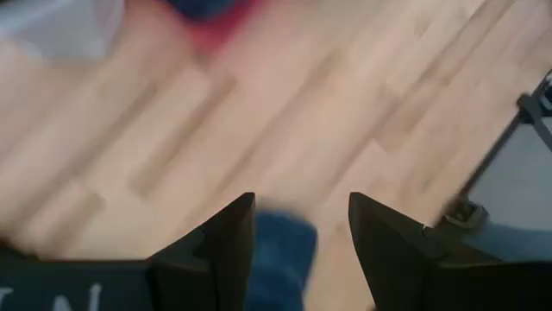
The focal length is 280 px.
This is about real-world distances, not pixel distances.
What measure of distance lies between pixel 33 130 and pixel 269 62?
12.15 inches

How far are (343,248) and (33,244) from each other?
0.43 metres

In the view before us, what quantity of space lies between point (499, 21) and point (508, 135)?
0.683 feet

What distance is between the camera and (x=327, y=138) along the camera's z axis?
0.43 m

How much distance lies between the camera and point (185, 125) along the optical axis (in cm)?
37.8

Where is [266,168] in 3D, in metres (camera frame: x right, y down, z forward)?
(-0.018, 0.014, 0.411)

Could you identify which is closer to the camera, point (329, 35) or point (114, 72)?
point (114, 72)

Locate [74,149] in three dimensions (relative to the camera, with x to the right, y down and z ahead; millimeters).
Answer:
(-255, -11, 346)

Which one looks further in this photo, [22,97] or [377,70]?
[377,70]

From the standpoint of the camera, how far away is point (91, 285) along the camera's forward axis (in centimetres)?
3.4

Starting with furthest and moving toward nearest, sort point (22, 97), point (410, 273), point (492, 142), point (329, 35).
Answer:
point (492, 142), point (329, 35), point (22, 97), point (410, 273)

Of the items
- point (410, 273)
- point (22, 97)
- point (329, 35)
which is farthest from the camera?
point (329, 35)

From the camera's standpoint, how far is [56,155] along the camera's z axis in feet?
1.12

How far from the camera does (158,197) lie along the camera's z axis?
376 millimetres

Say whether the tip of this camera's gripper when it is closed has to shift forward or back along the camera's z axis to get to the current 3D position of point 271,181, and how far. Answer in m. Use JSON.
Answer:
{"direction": "forward", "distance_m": 0.305}

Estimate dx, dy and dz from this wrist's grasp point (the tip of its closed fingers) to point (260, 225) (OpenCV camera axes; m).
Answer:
(-0.034, 0.073, 0.276)

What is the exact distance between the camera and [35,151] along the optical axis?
33.6 cm

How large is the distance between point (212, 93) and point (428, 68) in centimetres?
35.9

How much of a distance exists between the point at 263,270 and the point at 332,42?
34.4cm

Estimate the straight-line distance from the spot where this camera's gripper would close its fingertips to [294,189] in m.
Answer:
0.32

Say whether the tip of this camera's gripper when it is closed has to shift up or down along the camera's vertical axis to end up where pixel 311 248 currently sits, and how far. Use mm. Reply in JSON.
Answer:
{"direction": "down", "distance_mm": 112}

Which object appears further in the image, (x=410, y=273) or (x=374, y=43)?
(x=374, y=43)

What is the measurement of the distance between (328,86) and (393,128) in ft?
0.44

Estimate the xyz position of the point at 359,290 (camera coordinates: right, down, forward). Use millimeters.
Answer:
(137, 224, 470)

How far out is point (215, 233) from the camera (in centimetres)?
7.0

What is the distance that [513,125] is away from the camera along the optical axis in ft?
1.72

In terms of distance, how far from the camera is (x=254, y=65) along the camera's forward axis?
1.291 ft
